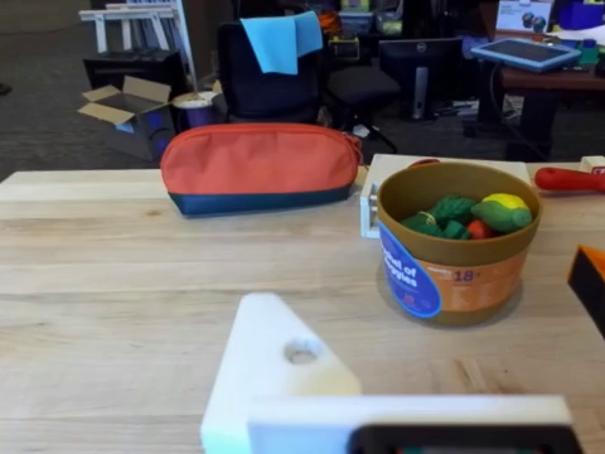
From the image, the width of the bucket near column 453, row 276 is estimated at 0.12 m.
